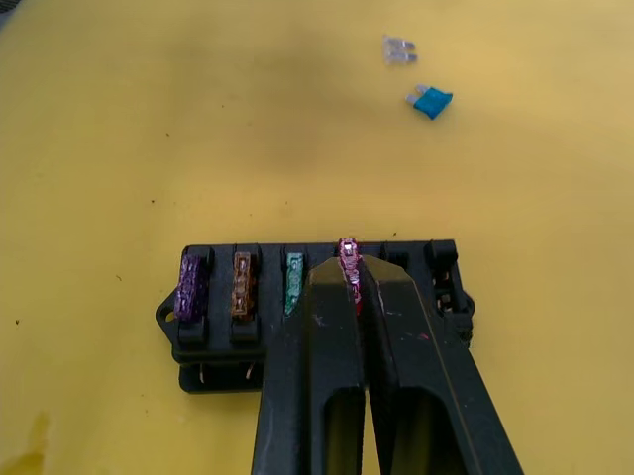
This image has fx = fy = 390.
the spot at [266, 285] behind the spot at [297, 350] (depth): 2.5 inches
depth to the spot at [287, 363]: 2.5 inches
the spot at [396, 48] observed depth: 8.3 inches
